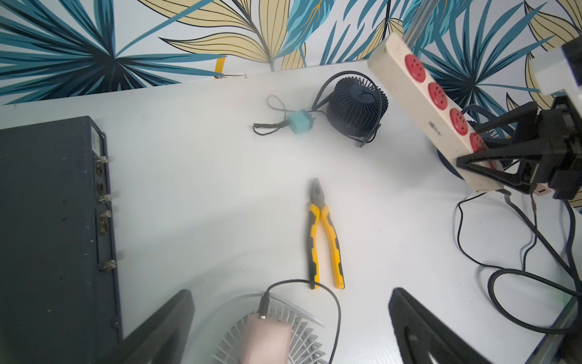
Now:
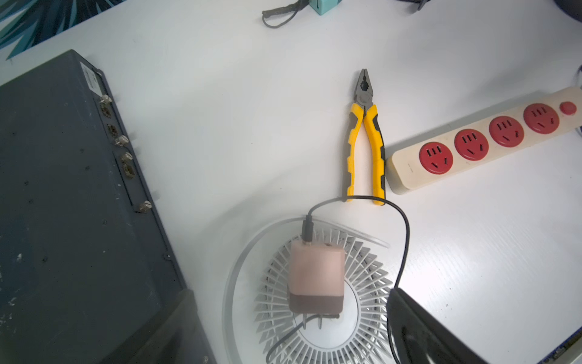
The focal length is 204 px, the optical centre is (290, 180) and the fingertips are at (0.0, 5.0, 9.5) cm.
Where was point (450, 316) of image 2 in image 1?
out of view
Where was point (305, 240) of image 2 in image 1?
[260, 314]
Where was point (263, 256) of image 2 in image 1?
[217, 332]
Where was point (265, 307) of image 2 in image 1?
out of view
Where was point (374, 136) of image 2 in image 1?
[329, 230]
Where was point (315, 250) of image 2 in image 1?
[267, 324]
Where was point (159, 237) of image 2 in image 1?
[112, 301]
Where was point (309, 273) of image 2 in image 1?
[260, 346]
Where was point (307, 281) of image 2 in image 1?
[258, 353]
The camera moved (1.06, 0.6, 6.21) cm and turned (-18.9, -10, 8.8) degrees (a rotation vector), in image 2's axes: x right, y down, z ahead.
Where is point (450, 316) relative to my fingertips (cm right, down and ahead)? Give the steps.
Match in image 1: out of view, so can't triangulate
Estimated depth ≈ 22.3 cm
Right of the camera ≈ 17.6 cm
Down from the camera ≈ 13.9 cm
From the fingertips = (right, down, depth) − fingertips = (17.6, 13.9, 22.3) − (0.0, 5.0, 9.5) = (17.6, 8.9, 12.8) cm
Would closing now pinch that exact spot? no
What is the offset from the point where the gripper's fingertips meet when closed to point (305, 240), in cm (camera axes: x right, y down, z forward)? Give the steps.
Match in image 1: (260, 314)
Lens distortion: small
Without the rotation = (260, 314) rotated by (18.9, 10, -8.8) degrees = (311, 232)
Shift in y = 232 − 240 = -8 px, too small to triangulate
Estimated depth ≈ 15.8 cm
Right of the camera ≈ 1.1 cm
Down from the camera ≈ 4.3 cm
From the fingertips = (right, down, depth) − fingertips = (1.1, 4.3, 15.8) − (0.0, 5.0, 9.5) = (1.1, -0.7, 6.3) cm
Would closing now pinch that exact spot? no
